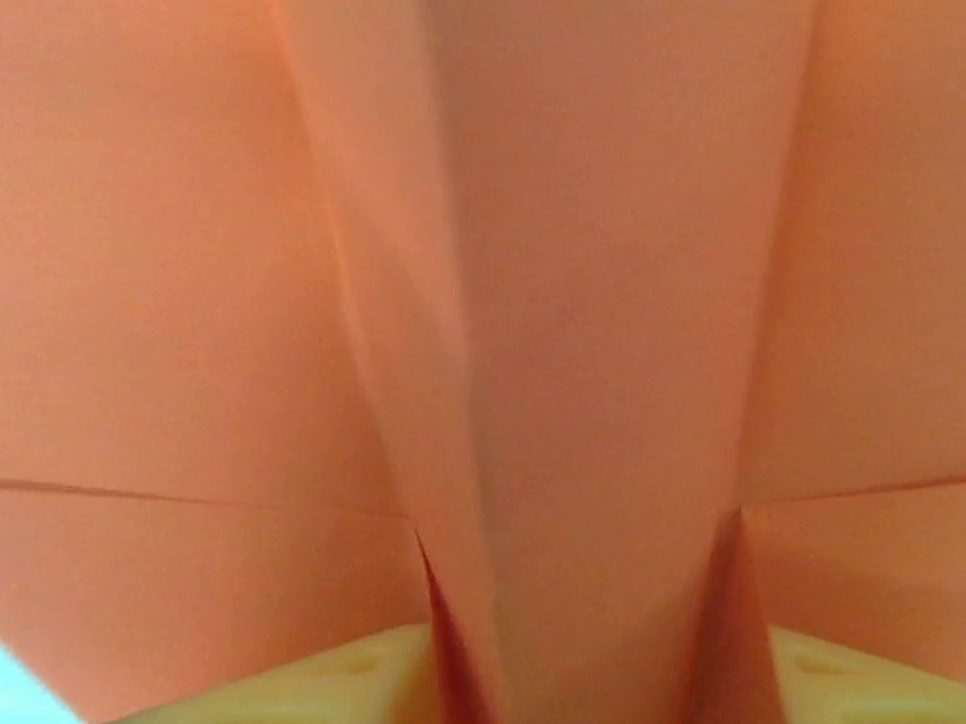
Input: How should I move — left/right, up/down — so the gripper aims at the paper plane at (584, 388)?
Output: left: 0.1 cm and up: 4.0 cm
